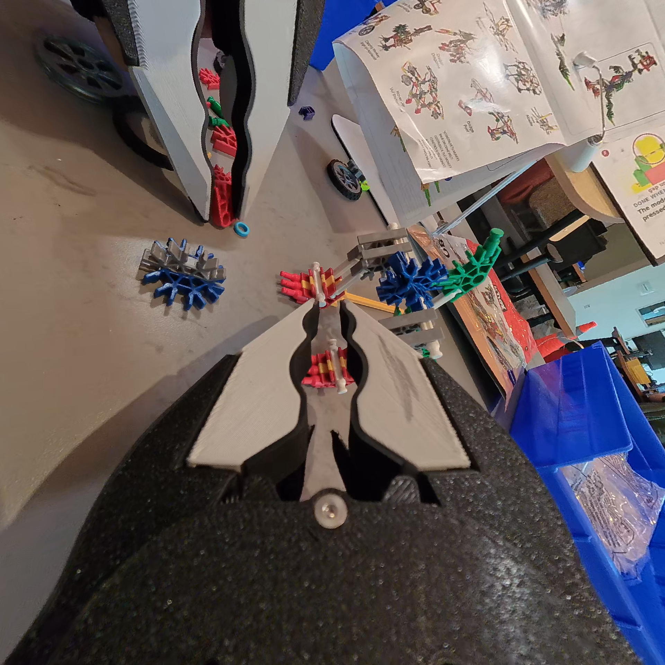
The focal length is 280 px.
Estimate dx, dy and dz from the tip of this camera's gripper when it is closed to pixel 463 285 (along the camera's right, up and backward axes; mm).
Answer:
(74, 12, -5)

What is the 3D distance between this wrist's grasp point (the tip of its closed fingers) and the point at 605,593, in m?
0.335

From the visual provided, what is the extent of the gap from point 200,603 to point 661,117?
44.5 centimetres

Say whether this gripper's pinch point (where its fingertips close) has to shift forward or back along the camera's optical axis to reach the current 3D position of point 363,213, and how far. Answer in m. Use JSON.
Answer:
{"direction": "forward", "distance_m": 0.152}

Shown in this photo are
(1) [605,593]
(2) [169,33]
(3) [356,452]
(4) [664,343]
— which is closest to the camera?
(3) [356,452]

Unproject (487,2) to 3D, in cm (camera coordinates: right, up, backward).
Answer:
(12.7, 27.1, -22.9)

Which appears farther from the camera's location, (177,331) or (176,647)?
(177,331)

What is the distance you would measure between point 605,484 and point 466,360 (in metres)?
0.197

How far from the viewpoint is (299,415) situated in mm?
75

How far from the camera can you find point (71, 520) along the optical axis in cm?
8.8

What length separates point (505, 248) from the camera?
1274mm

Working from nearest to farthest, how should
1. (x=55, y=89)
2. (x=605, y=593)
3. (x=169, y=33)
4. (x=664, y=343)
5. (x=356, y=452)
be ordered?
(x=356, y=452) → (x=169, y=33) → (x=55, y=89) → (x=605, y=593) → (x=664, y=343)

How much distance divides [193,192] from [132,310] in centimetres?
6.8

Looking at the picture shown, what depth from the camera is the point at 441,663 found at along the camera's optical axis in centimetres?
3.6

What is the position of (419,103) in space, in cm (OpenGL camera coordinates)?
(6.6, 17.2, -21.0)

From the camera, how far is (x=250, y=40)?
12.0 cm

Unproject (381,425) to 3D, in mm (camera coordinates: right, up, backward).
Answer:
(13, -24, -72)

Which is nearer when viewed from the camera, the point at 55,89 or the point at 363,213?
the point at 55,89

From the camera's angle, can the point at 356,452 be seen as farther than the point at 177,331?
No

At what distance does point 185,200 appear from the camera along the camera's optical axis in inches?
6.40

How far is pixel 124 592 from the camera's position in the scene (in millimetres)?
42

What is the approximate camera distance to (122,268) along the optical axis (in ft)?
0.414

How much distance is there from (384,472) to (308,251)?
0.590 feet

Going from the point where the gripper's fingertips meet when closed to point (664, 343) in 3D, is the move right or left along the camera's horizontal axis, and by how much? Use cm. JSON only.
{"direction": "right", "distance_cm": 456.9}

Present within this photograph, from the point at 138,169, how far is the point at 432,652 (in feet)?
0.686

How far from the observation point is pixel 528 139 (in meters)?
0.210

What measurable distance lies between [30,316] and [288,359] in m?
0.095
